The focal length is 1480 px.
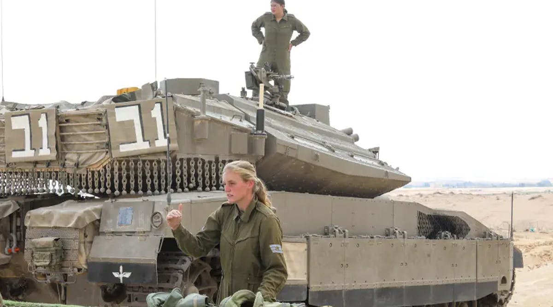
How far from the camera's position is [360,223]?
18862 millimetres

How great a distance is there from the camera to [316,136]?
2035cm

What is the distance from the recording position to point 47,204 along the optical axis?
16.8 metres

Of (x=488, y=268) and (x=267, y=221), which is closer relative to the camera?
(x=267, y=221)

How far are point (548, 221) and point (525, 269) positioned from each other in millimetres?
33785

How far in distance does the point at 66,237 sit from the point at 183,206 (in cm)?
120

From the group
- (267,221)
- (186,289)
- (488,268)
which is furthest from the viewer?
(488,268)

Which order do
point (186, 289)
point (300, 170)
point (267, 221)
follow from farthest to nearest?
point (300, 170) > point (186, 289) > point (267, 221)

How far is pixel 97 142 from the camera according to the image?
15.5m

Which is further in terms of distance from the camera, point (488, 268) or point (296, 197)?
point (488, 268)

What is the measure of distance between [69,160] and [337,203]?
3.90m

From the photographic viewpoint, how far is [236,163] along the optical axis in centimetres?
914

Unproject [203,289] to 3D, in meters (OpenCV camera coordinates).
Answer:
(-0.76, 1.41, 15.41)

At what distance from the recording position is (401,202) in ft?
67.6

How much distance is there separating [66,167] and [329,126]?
7360 millimetres

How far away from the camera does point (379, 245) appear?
61.1 feet

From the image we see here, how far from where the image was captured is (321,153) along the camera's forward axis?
18.2 m

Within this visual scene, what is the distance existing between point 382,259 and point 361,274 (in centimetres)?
83

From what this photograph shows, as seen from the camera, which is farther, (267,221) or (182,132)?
(182,132)

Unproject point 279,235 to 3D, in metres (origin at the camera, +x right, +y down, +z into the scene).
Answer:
(0.02, 0.51, 9.18)

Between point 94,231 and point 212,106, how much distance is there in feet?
9.06

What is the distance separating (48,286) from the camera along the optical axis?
1698 centimetres

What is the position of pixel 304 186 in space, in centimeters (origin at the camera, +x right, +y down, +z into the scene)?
(36, 42, 1881)
